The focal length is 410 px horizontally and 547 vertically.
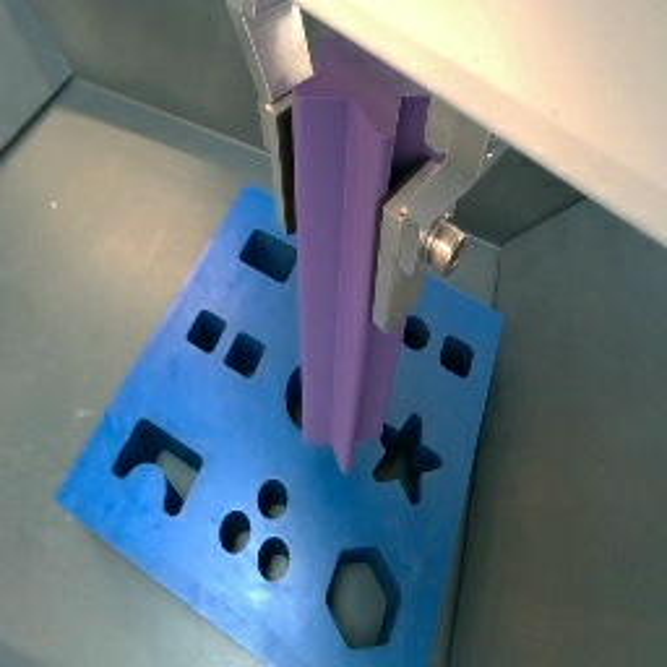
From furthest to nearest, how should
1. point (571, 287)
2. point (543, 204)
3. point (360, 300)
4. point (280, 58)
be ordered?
1. point (543, 204)
2. point (571, 287)
3. point (360, 300)
4. point (280, 58)

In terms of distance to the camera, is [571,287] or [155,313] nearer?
[571,287]

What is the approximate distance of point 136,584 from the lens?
274 millimetres

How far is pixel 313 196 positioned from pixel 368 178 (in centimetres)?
2.3

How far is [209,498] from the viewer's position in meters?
0.25

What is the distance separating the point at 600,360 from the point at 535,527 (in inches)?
3.82

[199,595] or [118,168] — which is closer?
[199,595]

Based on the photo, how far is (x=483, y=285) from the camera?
385mm

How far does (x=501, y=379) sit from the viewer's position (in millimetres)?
329

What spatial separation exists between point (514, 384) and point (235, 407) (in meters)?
0.21

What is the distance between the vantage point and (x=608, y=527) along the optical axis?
0.23 meters

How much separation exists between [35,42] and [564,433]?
1.943 ft

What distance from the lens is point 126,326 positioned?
13.82 inches

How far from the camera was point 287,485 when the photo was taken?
0.26m

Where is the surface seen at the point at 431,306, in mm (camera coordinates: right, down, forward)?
(81, -16, 311)

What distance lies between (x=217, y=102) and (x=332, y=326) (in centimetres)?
34.4

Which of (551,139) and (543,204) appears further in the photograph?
(543,204)

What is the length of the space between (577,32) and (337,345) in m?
0.12

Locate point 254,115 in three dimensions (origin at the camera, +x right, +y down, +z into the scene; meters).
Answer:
(-0.076, -0.172, 0.426)

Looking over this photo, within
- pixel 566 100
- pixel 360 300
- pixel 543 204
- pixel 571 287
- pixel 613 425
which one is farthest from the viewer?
pixel 543 204

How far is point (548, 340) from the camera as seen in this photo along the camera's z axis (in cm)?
31.3

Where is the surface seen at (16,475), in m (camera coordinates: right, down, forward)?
(-0.229, 0.079, 0.299)

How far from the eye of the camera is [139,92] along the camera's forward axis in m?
0.46
